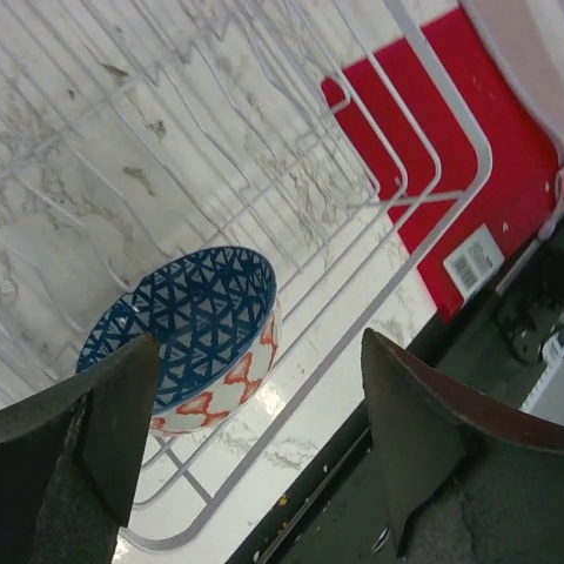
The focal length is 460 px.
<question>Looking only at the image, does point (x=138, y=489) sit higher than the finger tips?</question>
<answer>No.</answer>
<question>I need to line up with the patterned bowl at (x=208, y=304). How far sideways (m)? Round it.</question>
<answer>0.03 m to the left.</answer>
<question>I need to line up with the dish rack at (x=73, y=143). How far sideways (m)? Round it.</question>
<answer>0.12 m to the left.</answer>
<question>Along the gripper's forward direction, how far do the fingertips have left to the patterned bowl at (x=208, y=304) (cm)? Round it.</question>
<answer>Approx. 9 cm.</answer>
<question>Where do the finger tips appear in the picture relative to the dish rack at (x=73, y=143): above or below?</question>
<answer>Below.</answer>
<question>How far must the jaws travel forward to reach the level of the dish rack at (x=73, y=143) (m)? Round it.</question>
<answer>Approx. 0.18 m.</answer>
